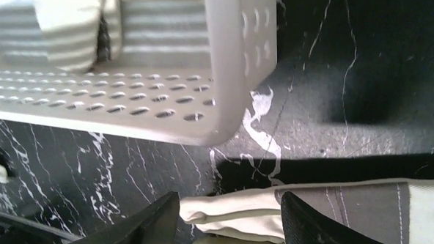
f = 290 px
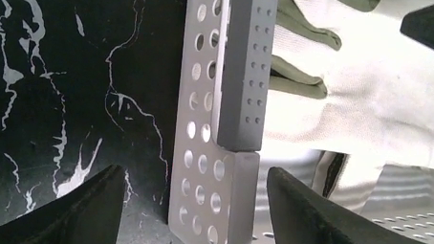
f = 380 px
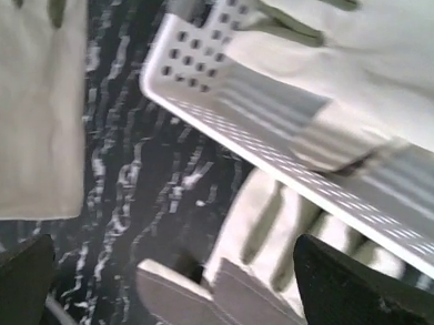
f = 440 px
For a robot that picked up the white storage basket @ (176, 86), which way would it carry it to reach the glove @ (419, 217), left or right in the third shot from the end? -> Right.
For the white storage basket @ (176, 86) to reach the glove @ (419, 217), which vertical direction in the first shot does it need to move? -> Down.
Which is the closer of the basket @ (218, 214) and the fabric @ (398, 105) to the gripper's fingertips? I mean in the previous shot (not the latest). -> The basket.
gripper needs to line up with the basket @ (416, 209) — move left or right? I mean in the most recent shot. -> Right.
